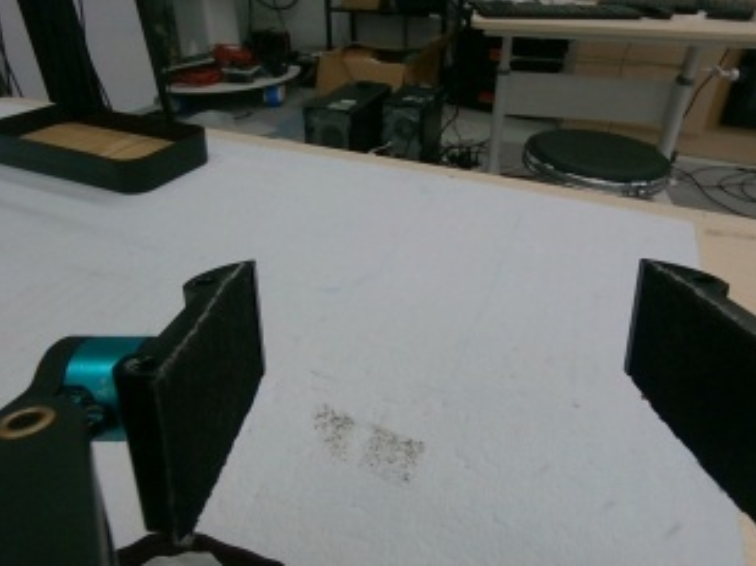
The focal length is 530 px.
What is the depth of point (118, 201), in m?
0.42
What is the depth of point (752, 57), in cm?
211.4
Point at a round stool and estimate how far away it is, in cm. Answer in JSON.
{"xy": [579, 157], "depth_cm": 115.9}
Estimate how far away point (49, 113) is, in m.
0.54
